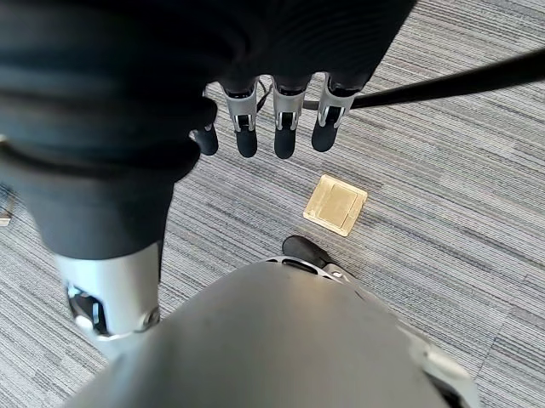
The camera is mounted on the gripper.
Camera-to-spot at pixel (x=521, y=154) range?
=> approximately 53.1 centimeters
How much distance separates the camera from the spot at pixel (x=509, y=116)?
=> approximately 54.5 centimeters
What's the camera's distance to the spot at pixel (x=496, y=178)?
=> approximately 53.5 centimeters
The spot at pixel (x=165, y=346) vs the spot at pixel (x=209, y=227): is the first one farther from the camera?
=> no
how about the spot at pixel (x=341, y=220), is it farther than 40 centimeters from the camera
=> yes
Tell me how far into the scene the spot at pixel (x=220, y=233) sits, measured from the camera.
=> approximately 60.1 centimeters
